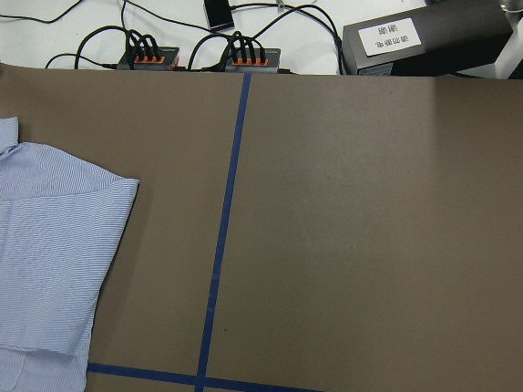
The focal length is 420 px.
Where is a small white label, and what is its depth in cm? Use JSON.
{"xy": [396, 36], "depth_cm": 61.4}
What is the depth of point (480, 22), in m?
0.61
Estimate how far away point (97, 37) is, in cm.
76.2
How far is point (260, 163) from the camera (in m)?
0.54
